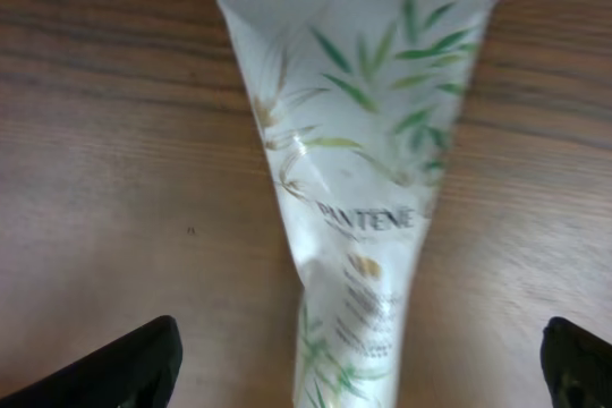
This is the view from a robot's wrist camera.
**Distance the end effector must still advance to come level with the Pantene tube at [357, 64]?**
2.0 in.

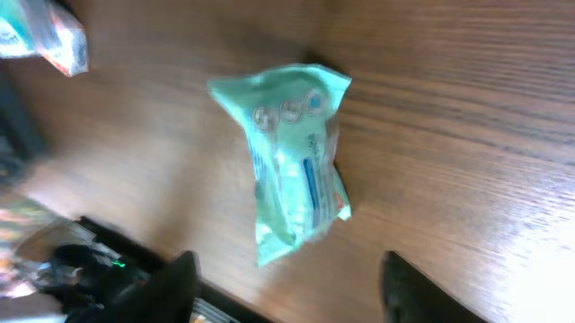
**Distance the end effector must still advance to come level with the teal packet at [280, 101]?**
3.4 in.

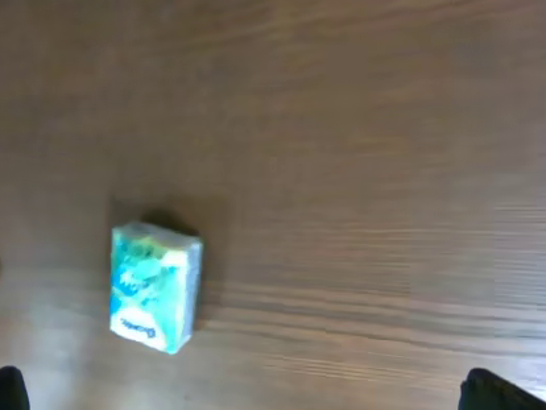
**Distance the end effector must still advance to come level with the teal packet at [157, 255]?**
6.0 in.

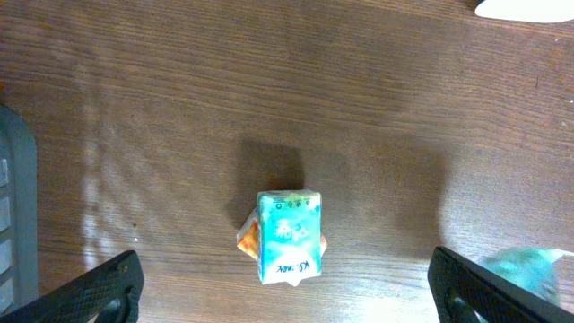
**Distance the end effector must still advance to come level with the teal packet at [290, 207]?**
5.0 in.

